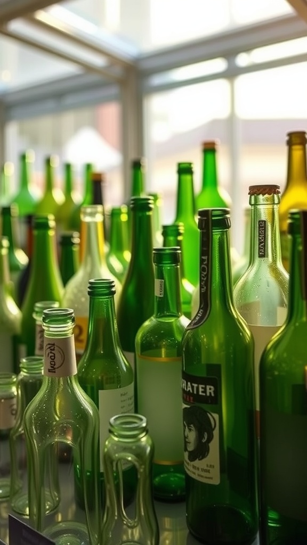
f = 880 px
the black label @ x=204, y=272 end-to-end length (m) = 0.10
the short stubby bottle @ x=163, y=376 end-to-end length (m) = 0.24
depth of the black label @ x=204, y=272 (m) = 0.75
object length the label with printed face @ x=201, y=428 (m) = 0.09
